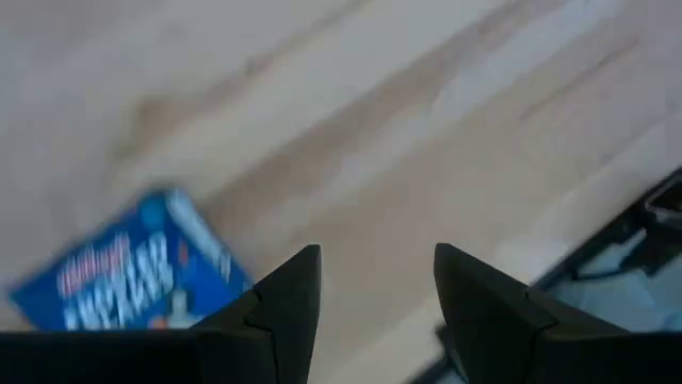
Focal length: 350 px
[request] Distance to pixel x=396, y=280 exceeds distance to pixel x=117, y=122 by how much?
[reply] about 5.0 centimetres
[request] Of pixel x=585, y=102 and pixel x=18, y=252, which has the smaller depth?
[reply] pixel x=18, y=252
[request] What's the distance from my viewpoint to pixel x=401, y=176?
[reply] about 22.1 centimetres
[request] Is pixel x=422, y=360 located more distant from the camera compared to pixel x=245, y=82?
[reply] yes
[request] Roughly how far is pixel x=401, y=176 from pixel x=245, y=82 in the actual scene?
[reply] about 10.9 centimetres
